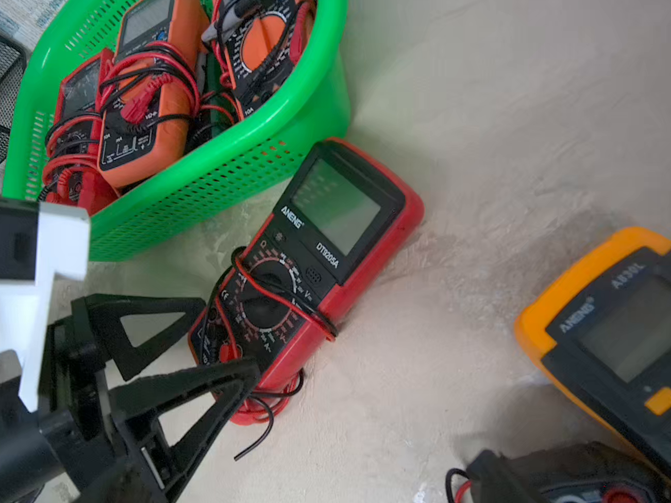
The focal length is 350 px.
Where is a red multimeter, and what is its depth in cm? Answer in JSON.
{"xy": [347, 216], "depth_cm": 21.3}
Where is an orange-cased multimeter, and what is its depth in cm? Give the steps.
Pixel: (151, 91)
Edges: (107, 79), (199, 87)
Apparent size = √((199 - 107)² + (87 - 79)²) = 92 px
True size ≈ 7.5 cm
Depth = focal length × true size / apparent size = 350 × 7.5 / 92 = 28.5 cm
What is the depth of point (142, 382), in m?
0.17
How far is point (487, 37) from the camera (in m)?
0.23
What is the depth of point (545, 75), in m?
0.21
